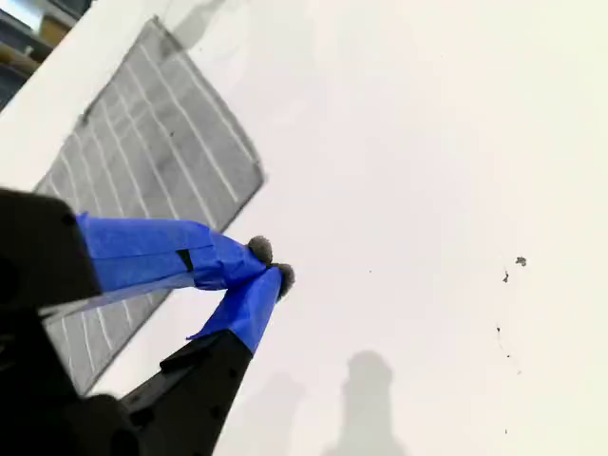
* **the towel at (x=162, y=142) depth estimate:** 383 mm
* **point (x=366, y=381) / the towel at (x=162, y=142) distance:** 282 mm
* **point (x=312, y=76) to point (x=386, y=415) dist:** 211 mm
* **lens-to-point (x=416, y=427) distance:** 180 mm
* **point (x=366, y=381) distance to camera:** 199 mm
* **camera-nearest of point (x=108, y=212) and point (x=415, y=109):** point (x=415, y=109)
